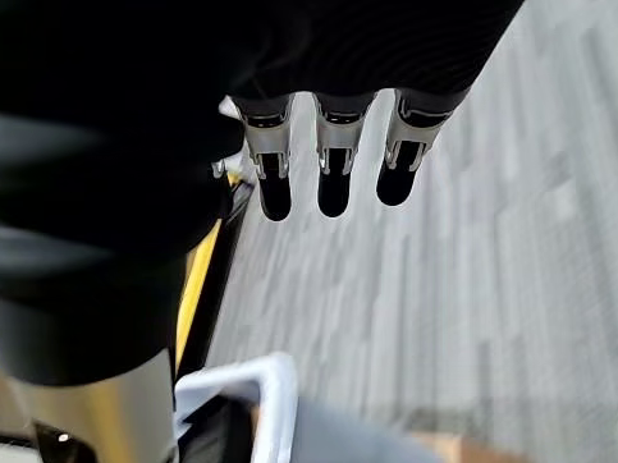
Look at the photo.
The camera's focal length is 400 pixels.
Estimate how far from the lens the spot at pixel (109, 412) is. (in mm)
Roughly 78 mm
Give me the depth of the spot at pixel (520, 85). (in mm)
Roughly 951 mm
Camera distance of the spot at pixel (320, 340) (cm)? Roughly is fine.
Roughly 121 cm
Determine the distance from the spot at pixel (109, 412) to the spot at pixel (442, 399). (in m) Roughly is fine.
Roughly 0.77 m
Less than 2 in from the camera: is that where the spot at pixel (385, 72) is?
No
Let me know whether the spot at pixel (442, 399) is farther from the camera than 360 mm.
Yes
